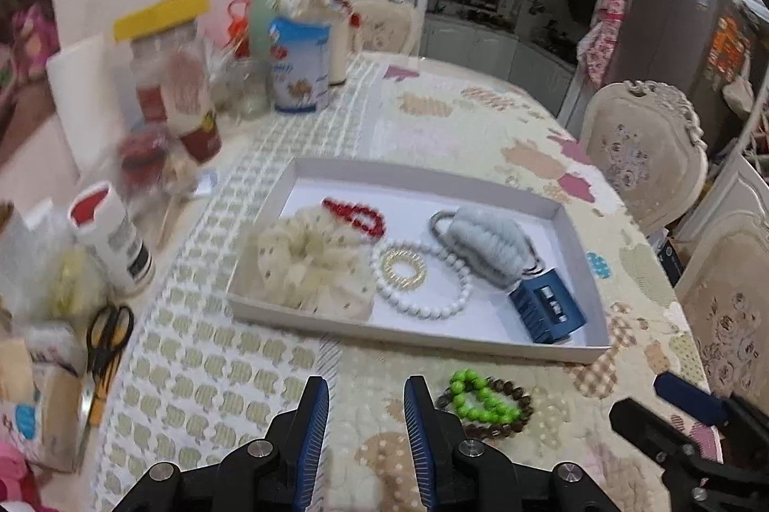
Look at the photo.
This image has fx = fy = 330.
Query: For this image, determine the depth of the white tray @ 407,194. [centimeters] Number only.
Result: 37.2
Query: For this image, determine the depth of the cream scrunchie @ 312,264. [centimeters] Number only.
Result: 26.6
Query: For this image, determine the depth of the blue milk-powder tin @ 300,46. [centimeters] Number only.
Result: 38.7
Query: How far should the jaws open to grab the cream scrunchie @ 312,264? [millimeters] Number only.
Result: 90
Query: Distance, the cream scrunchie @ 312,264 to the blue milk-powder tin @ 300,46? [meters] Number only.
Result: 0.384
